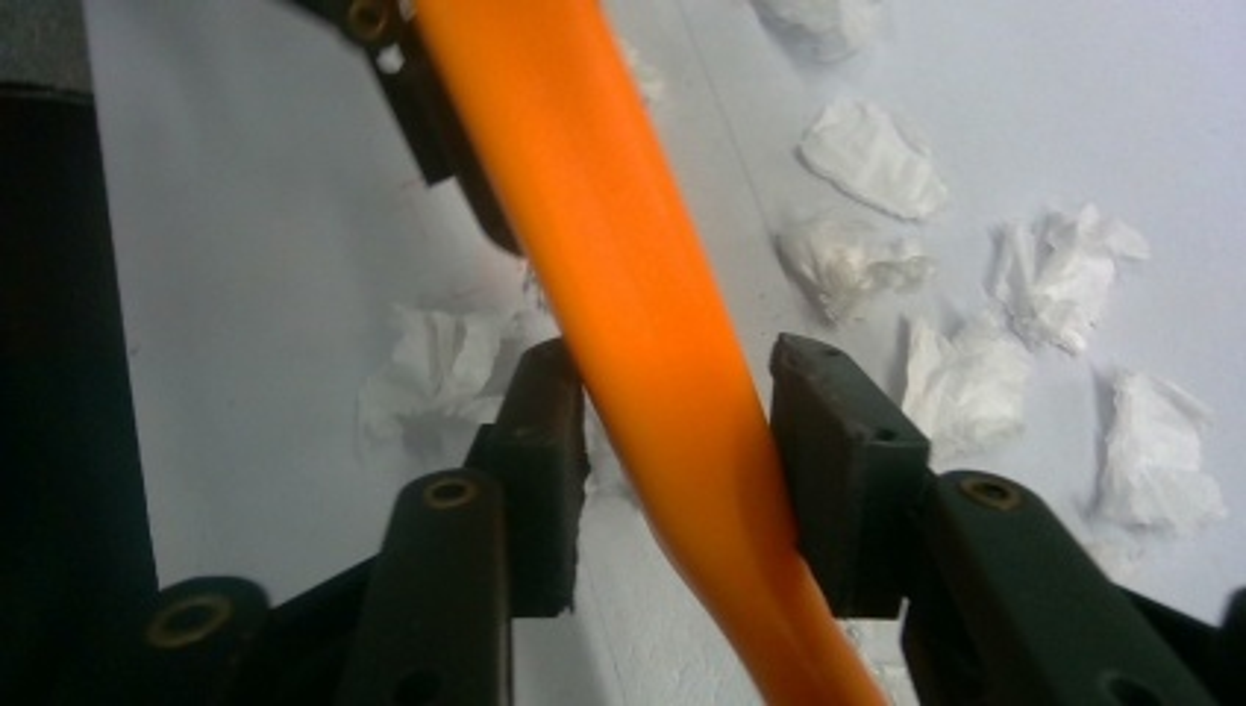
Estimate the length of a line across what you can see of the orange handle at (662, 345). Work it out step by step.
Real size ≈ 2.1 cm
Edges: (586, 381), (727, 315)
Size in the image = √((727 - 586)² + (381 - 315)²) = 156 px
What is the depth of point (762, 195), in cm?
22.4
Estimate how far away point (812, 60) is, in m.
0.24
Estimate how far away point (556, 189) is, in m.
0.08
